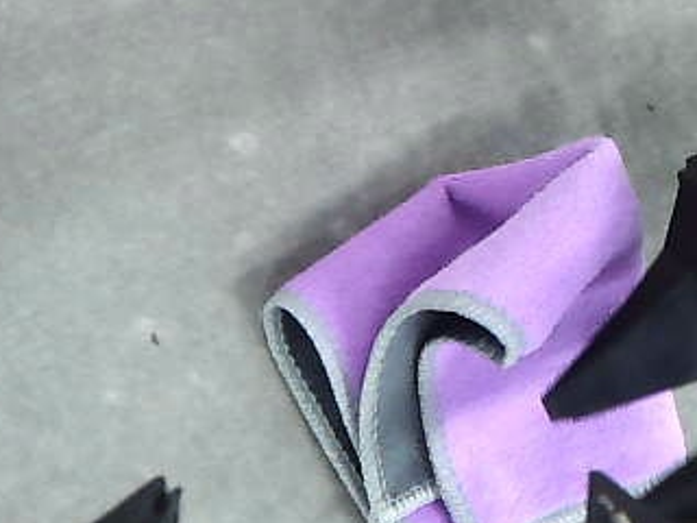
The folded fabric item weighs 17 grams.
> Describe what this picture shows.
A crumpled purple cloth with grey edging lies on a grey surface, with black gripper parts reaching in at the edges of the view.
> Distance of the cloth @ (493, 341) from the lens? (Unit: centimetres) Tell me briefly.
Somewhere near 28.0 centimetres.
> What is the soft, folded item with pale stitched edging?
A purple cloth
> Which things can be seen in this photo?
A folded cloth, dark gripper parts and a grey surface are in view.
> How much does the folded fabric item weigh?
17 grams
